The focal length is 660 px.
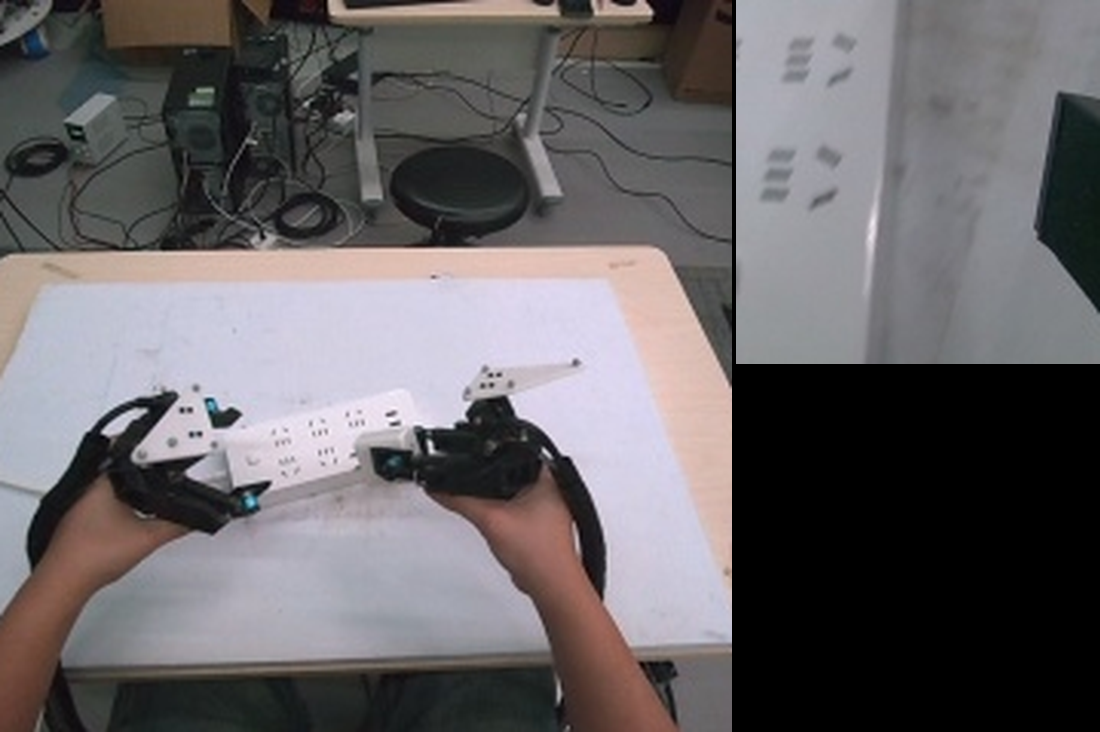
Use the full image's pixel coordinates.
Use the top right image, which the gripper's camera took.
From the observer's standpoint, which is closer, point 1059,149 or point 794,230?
point 1059,149

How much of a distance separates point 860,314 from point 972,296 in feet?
0.143

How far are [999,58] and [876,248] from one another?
3.73 inches

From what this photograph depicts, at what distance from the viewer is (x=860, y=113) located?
19.8 centimetres

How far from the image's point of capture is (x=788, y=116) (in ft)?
0.651

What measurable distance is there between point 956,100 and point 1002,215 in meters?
0.044

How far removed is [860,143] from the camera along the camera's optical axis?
7.61 inches

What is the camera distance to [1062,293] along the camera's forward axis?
0.664 feet

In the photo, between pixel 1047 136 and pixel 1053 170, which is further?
pixel 1047 136

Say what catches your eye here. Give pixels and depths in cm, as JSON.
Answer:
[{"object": "power strip", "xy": [767, 109], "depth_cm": 20.0}]

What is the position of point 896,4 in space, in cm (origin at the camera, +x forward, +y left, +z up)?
(21.7, 0.7, 5.9)

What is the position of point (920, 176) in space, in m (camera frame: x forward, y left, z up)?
(0.220, 0.000, 0.002)

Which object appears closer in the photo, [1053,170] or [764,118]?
[1053,170]

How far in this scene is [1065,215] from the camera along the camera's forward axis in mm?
119

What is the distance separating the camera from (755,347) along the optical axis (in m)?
0.166

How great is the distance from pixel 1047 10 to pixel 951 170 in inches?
2.89

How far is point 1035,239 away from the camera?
0.210m

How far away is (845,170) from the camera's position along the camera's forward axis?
0.190 meters
